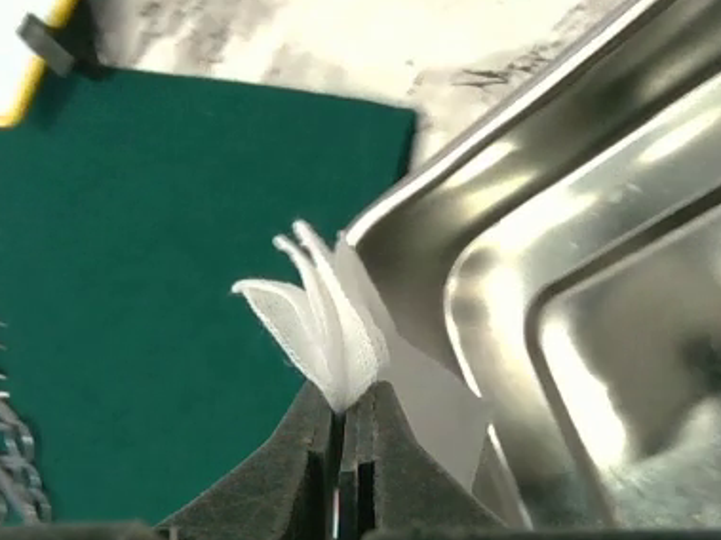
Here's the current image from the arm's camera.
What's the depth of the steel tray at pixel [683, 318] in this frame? About 186 mm.
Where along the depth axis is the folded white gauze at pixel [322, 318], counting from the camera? Depth: 140 mm.
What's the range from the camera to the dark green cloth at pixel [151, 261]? The camera is 359 mm from the dark green cloth at pixel [151, 261].
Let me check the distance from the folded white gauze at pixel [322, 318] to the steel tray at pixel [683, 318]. Looks like 100 mm.
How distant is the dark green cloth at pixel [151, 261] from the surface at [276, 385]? 105 mm
